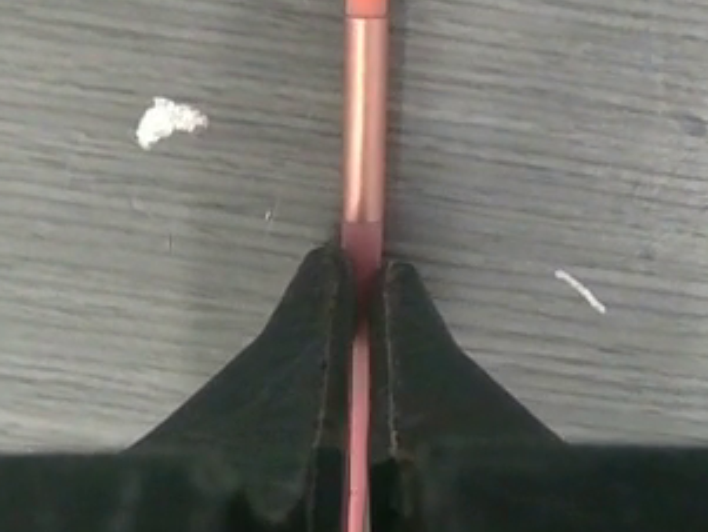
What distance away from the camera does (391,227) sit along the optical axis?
14.8 cm

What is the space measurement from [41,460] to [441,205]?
0.114 meters

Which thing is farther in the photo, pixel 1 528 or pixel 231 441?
pixel 231 441

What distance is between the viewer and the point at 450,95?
14.0 centimetres

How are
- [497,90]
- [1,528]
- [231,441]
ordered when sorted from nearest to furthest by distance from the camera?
1. [1,528]
2. [231,441]
3. [497,90]

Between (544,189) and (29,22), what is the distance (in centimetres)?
7.6

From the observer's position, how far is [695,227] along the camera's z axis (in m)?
0.146

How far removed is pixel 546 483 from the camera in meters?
0.035

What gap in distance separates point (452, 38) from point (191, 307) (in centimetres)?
5.6

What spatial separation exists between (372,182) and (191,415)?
0.189 ft

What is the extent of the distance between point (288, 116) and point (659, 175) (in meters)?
0.053

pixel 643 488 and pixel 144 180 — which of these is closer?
pixel 643 488

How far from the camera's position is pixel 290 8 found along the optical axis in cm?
13.7

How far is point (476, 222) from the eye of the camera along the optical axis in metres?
0.147

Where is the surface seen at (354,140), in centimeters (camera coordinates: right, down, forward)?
(0.0, -1.7, 13.8)

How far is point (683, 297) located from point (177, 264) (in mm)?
75

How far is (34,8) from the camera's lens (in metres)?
0.139

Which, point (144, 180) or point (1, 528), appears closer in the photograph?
point (1, 528)

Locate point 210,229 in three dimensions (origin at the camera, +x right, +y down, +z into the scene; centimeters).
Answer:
(-2.1, -0.6, 15.0)

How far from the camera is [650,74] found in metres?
0.137

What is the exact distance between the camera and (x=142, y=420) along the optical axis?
163 millimetres

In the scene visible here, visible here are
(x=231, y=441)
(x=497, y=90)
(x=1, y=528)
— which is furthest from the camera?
(x=497, y=90)

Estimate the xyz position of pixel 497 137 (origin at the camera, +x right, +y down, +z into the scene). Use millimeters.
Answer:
(20, -18, 142)
